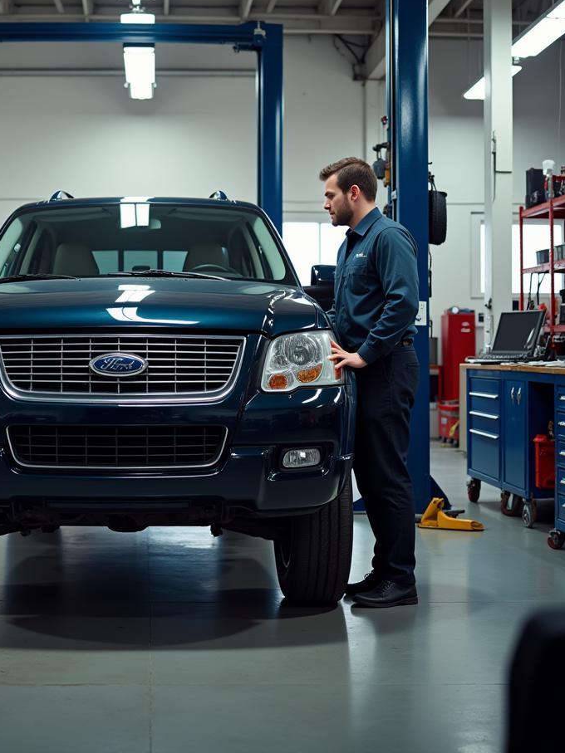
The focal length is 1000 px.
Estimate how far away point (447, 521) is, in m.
5.56
